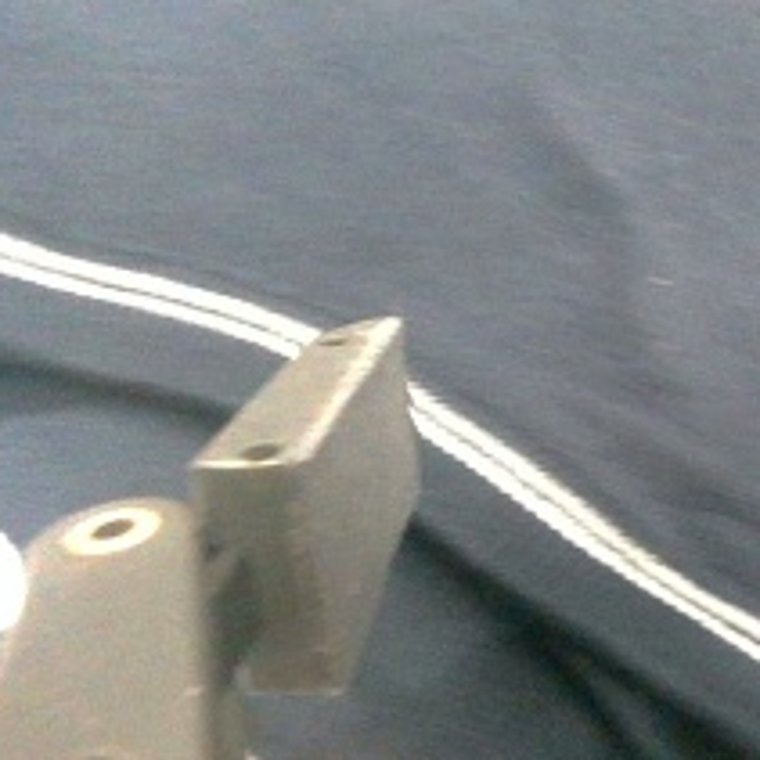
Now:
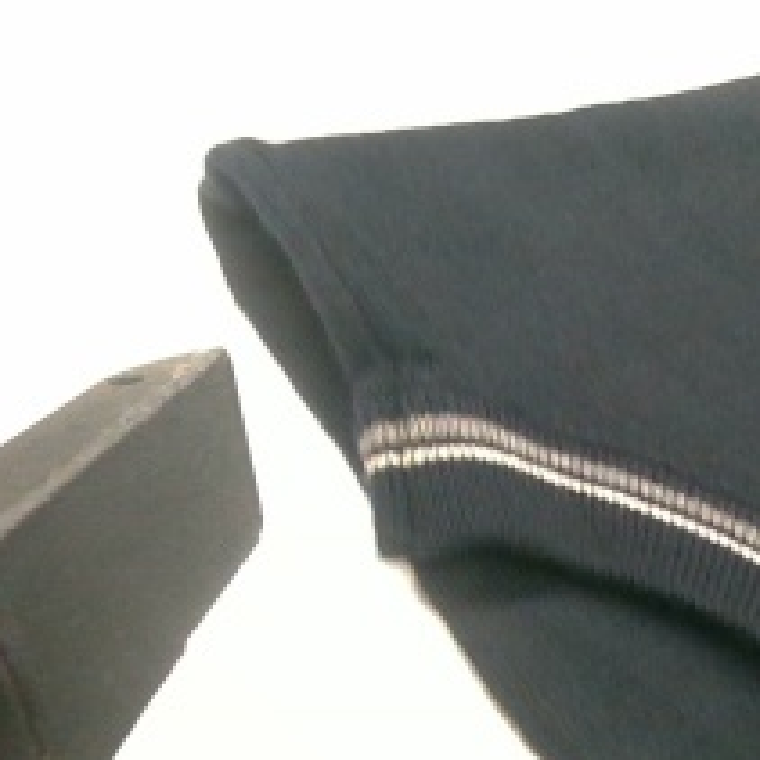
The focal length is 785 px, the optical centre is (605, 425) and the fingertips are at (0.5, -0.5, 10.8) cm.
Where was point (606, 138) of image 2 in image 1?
out of view
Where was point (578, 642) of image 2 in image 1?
[91, 452]
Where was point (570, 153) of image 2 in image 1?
out of view
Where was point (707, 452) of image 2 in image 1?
[280, 259]
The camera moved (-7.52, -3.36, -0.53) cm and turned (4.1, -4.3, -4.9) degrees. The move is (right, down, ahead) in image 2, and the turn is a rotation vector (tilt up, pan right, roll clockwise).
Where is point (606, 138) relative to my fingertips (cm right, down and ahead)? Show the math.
Match in image 1: out of view, so can't triangulate
Estimated depth ≈ 24.2 cm
Right of the camera = (x - centre x) · depth / focal length = (606 - 605) · 24.2 / 785 = 0.0 cm
Down from the camera = (y - centre y) · depth / focal length = (138 - 425) · 24.2 / 785 = -8.8 cm
From the fingertips = (right, down, depth) - fingertips = (0.0, -8.8, 24.2) - (0.5, -0.5, 10.8) = (-0.5, -8.3, 13.4) cm
Is that point where the fingertips would close? no
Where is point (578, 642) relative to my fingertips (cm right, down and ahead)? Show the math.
Match in image 1: (91, 452)
Lens distortion: small
With the camera's turn undone = (91, 452) rotated by (-4.1, 4.3, 4.9) degrees = (167, 466)
Parallax in x = 167 - 578 = -411 px
Pixels from centre = 167 - 605 = -438 px
Depth = (focal length · move right - pixels from centre · move ahead) / parallax = (785 · (-7.52) - (-438) · (-0.53)) / (-411) = (-5903.2 - 232.14) / (-411) = -6135.34 / (-411) = 14.9 cm
Right of the camera = (x - centre x) · depth / focal length = (578 - 605) · 14.9 / 785 = -0.5 cm
Down from the camera = (y - centre y) · depth / focal length = (642 - 425) · 14.9 / 785 = 4.1 cm
From the fingertips = (right, down, depth) - fingertips = (-0.5, 4.1, 14.9) - (0.5, -0.5, 10.8) = (-1.0, 4.6, 4.1) cm
Is that point where the fingertips would close? no
